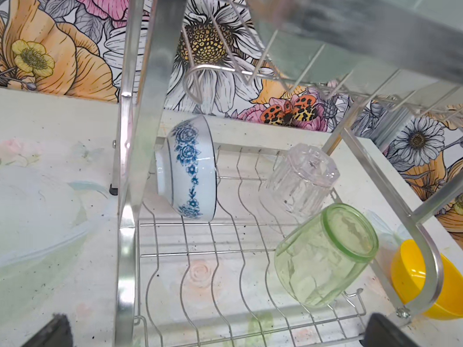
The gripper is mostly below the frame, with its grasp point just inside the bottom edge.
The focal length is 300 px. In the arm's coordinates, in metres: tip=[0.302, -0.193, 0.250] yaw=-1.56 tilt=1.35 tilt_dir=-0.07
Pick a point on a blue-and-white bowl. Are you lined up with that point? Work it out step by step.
Blue-and-white bowl: at (184, 156)
Spot straight below the gripper: below the picture
Error right in the picture ≈ -0.001 m
Error up in the picture ≈ 0.197 m
Picture right, in the arm's axes = (cos(yaw), sin(yaw)) = (cos(-1.56), sin(-1.56)) = (0.011, -1.000)
Picture up, in the arm's axes = (-sin(yaw), cos(yaw)) = (1.000, 0.011)
Move = error right * picture right + error up * picture up = -0.001 * (0.011, -1.000) + 0.197 * (1.000, 0.011) = (0.197, 0.003) m
New position = tip + move = (0.302, -0.193) + (0.197, 0.003) = (0.499, -0.190) m
Distance to move = sqrt(0.197^2 + 0.003^2) = 0.197 m
Lined up (within 0.02 m)? 0.197 >= 0.02, so no
